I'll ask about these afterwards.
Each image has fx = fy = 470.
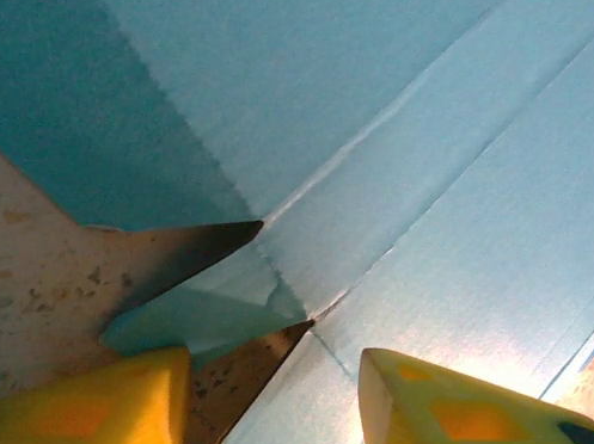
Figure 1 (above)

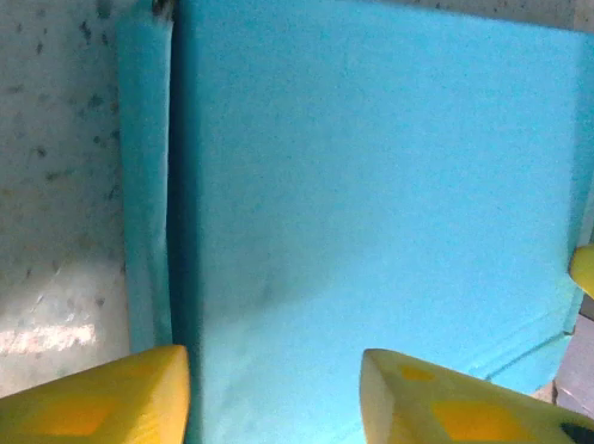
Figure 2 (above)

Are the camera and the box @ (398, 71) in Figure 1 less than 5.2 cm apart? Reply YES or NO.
NO
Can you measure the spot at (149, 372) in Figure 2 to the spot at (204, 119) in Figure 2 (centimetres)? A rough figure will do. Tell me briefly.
About 4 cm.
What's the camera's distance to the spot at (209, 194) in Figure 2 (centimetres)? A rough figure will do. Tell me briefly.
8 cm from the camera.
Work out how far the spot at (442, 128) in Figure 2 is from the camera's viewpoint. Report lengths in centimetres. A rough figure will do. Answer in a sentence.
It's roughly 11 cm from the lens.
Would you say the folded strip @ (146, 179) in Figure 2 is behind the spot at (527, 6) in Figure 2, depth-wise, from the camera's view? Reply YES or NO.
NO
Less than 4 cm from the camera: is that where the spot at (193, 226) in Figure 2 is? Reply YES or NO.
NO
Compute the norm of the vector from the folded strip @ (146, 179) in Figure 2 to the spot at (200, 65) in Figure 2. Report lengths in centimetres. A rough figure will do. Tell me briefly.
Approximately 2 cm.
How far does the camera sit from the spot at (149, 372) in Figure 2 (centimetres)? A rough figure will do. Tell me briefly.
Close to 8 cm.
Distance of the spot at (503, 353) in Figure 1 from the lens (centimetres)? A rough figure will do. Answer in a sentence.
That's 17 cm.
